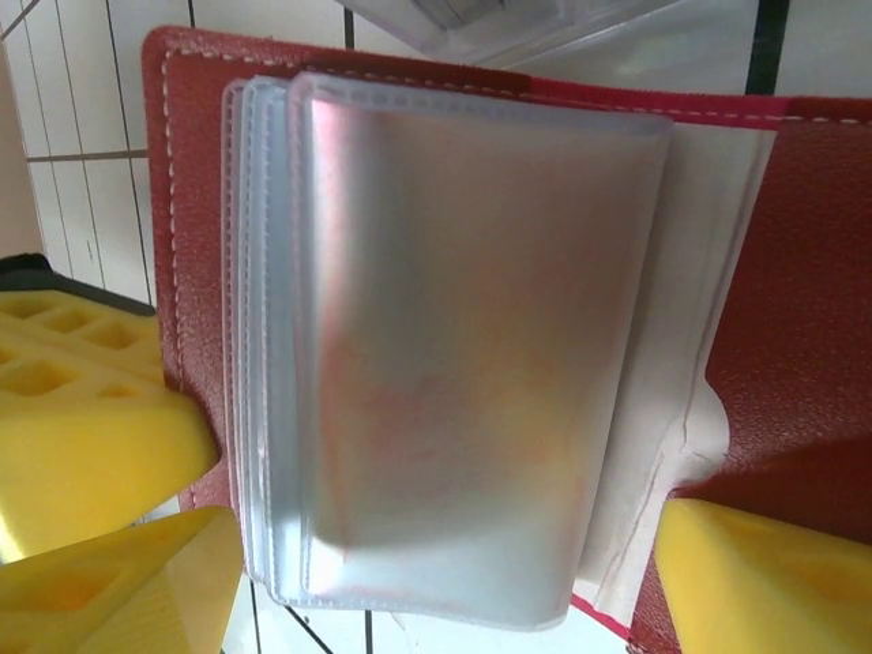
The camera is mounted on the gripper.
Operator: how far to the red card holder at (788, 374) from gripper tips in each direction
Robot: Right: 0.049 m; up: 0.033 m; back: 0.002 m
